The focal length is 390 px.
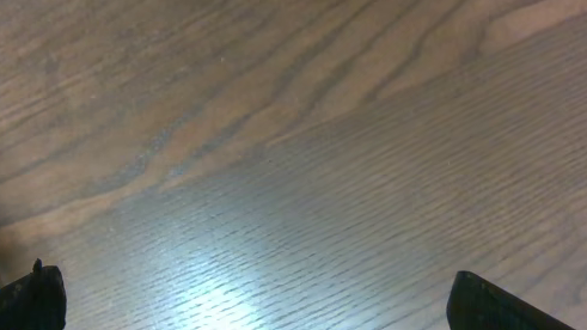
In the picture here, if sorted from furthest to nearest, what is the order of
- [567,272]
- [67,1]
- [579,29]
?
1. [567,272]
2. [579,29]
3. [67,1]

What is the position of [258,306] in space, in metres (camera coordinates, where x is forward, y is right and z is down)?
(0.264, -0.024, 0.096)

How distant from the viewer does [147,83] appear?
236 millimetres

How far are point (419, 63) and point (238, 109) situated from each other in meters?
0.12

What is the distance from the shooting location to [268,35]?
23.8 centimetres

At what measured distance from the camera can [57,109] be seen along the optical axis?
23.4 centimetres

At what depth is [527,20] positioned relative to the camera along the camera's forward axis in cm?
24.8

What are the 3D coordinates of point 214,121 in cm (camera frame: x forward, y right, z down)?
(24.3, -5.0, -2.8)

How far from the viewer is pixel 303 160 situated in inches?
9.88

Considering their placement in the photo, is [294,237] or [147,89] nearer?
[147,89]

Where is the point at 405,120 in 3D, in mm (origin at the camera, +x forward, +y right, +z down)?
(252, 70, -28)

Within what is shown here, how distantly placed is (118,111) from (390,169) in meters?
0.18

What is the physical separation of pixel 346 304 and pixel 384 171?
0.307 ft

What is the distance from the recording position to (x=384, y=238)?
0.26 meters

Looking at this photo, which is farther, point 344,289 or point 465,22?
point 344,289

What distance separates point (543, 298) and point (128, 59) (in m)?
0.32

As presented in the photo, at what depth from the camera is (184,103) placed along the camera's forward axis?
0.24m

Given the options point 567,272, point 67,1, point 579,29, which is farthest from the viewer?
point 567,272

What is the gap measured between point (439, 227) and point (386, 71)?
108 mm

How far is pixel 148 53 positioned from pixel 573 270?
31.2cm

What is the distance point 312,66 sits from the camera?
0.24 m

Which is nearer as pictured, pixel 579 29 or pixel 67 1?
pixel 67 1

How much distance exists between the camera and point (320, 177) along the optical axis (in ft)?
0.83
